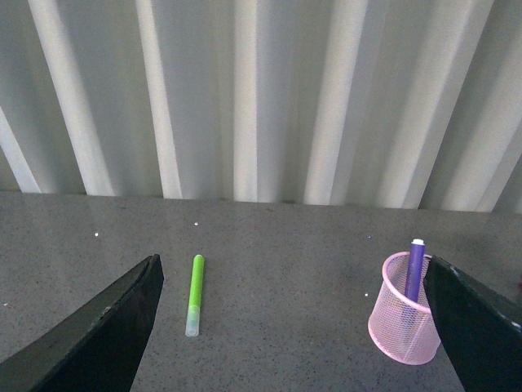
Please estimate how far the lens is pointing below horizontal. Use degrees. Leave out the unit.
30
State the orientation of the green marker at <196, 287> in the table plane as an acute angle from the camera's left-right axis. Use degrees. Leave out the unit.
85
